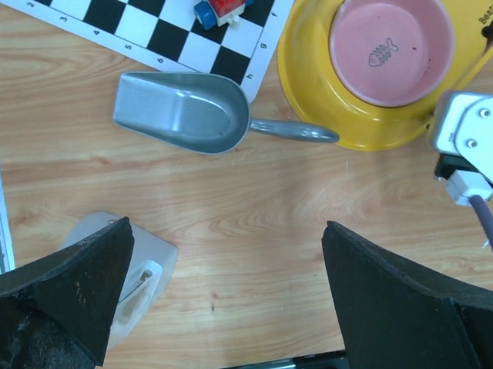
> The grey plastic scoop at column 184, row 108, relative to the gripper: left side or right side?
I'm going with left.
> Hey, is the yellow double-bowl feeder at column 374, row 54 within 0.6 m of your fingertips right now?
yes
> what's the forward distance to the grey plastic scoop at column 184, row 108 from the fingertips along the tool axis
Roughly is fine.
About 0.21 m along the axis.
